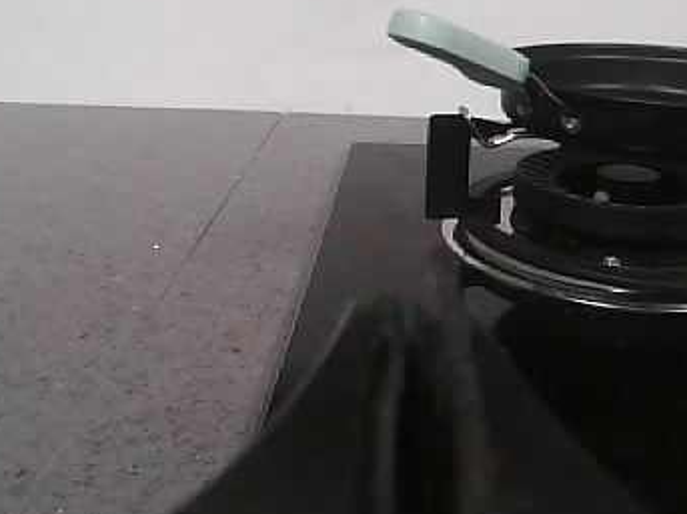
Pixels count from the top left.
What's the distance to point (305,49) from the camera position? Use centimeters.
around 72.8 centimetres
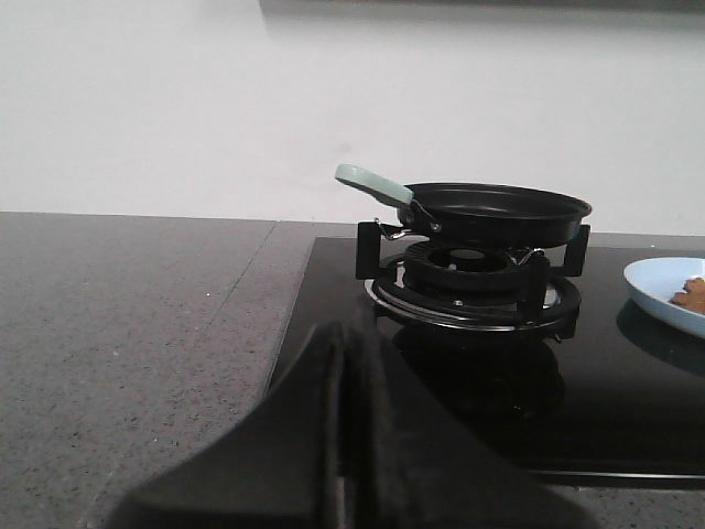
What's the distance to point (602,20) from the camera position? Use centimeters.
around 67.2 centimetres
